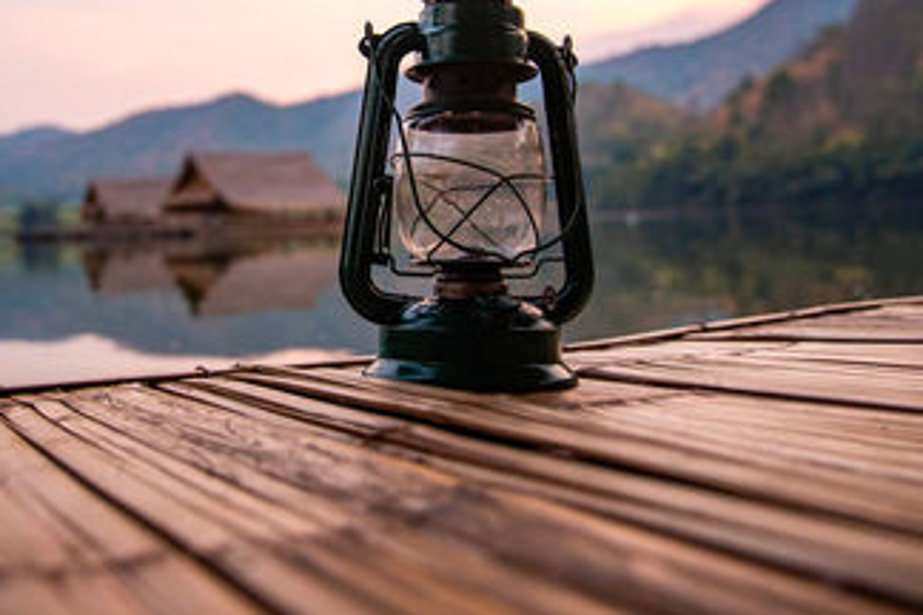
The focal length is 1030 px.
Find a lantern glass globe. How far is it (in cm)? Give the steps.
Position in the image: (471, 189)
Endpoints: (428, 263), (514, 112)
Size in pixels = sqrt((514 - 428)^2 + (263 - 112)^2) = 174 px
Physical size: about 10.0 cm
Depth = focal length * physical size / size in pixels = 1030 * 10.0 / 174 = 59.2 cm
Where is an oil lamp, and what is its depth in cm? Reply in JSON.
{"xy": [465, 192], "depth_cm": 59.7}
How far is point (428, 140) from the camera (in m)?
0.594
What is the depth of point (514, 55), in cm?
55.2
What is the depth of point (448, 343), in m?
0.539
